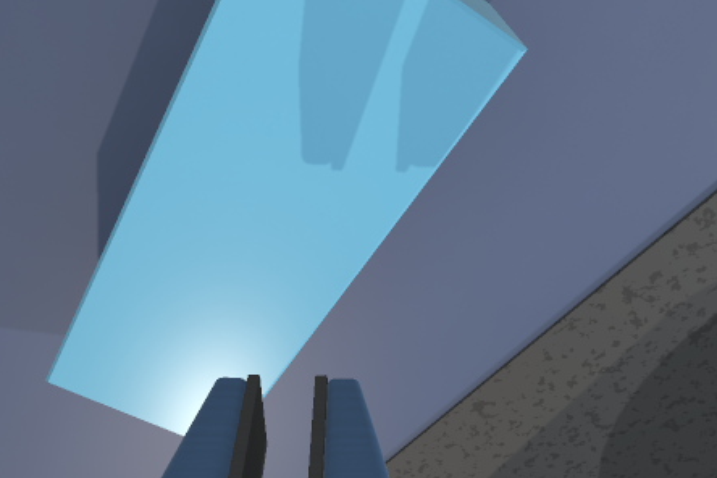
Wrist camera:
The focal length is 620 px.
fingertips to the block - 0.046 m
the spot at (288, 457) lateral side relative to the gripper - left
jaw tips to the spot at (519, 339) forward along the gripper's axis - 0.068 m
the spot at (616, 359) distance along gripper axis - 0.067 m
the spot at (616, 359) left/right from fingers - right 0.092 m
